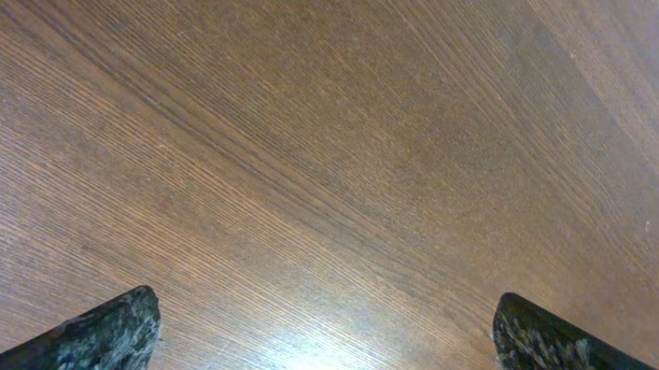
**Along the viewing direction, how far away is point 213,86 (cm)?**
23.5 centimeters

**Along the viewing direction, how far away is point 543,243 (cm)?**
35.6 centimeters

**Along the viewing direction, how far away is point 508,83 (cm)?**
31.5 centimeters

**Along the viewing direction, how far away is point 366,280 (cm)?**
29.3 centimeters

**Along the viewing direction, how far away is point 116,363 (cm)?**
7.9 centimeters

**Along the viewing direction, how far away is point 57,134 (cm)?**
20.9 centimeters

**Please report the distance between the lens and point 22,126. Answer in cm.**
20.3 centimeters

